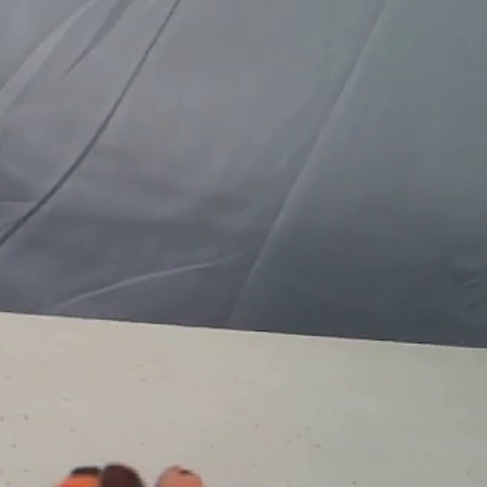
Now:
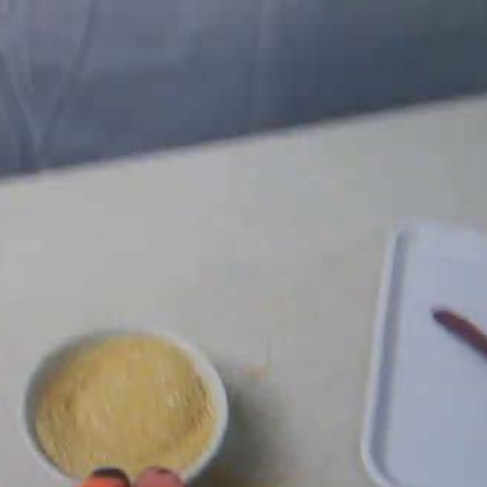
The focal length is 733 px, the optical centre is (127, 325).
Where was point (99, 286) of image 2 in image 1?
out of view
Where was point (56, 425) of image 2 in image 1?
out of view
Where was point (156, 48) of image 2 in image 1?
[154, 198]
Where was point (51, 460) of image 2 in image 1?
out of view
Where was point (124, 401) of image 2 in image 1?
out of view
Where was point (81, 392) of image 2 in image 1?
out of view
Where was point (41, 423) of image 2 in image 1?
out of view
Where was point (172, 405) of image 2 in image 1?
out of view
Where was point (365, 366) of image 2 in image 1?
out of view
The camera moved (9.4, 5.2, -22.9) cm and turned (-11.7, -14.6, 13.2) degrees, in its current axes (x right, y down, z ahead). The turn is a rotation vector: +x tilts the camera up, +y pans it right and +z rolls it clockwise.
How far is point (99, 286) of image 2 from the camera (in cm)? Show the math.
Match in image 1: out of view, so can't triangulate
Estimated depth: about 58.3 cm
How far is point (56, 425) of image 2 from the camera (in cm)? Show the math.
Match in image 1: out of view, so can't triangulate
Estimated depth: about 44.9 cm
